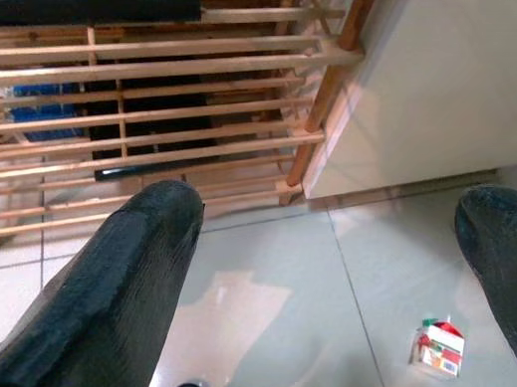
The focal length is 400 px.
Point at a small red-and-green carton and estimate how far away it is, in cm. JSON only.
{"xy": [436, 346], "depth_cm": 77.0}
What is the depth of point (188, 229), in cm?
9.2
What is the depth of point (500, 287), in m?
0.08
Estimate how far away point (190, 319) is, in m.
0.71
